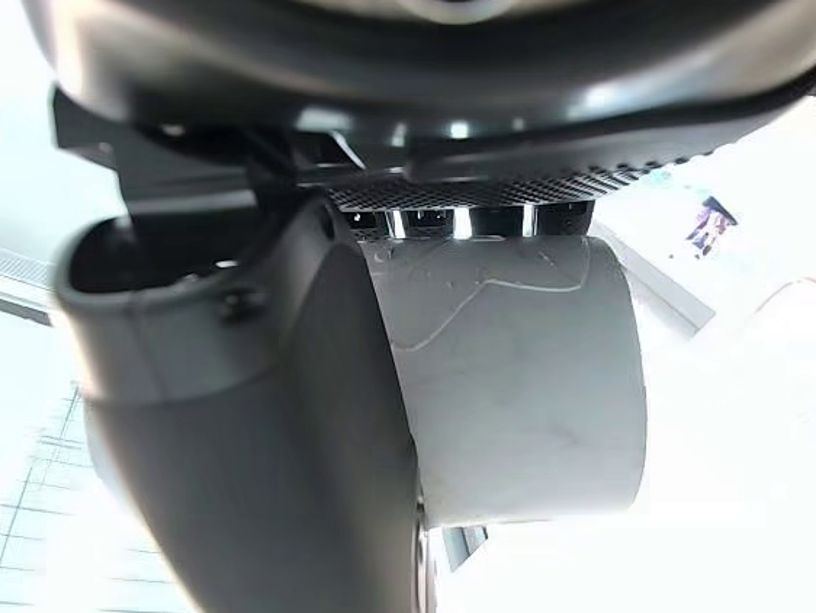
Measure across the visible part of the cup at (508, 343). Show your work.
Physical size ~ 6.0 cm
Edge pixels: (496, 240), (529, 518)
Size in pixels = sqrt((529 - 496)**2 + (518 - 240)**2) = 280 px
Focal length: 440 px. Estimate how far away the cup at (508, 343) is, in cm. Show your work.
Distance from the camera = focal length * physical size / size in pixels = 440 * 6.0 / 280 = 9.4 cm
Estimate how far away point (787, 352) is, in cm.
82.8
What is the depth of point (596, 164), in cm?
6.1
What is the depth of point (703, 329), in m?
1.001
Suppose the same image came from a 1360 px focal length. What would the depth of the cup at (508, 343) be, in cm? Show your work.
Distance from the camera = focal length * physical size / size in pixels = 1360 * 6.0 / 280 = 29.1 cm
